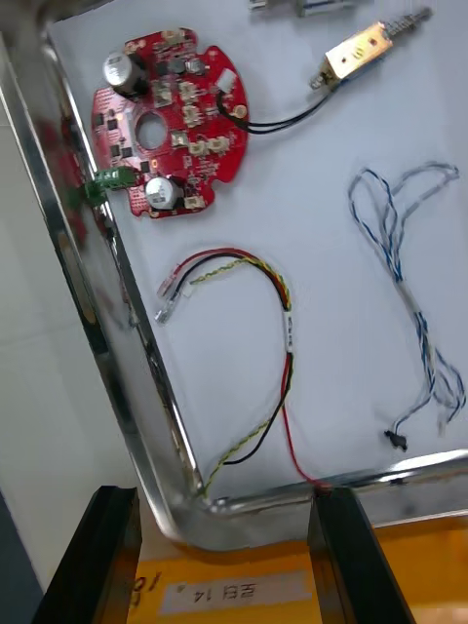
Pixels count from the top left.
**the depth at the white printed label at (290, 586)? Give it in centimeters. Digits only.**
22.6

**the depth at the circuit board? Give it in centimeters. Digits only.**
19.7

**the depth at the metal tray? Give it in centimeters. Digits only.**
19.8

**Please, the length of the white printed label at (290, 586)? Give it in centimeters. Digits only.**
9.0

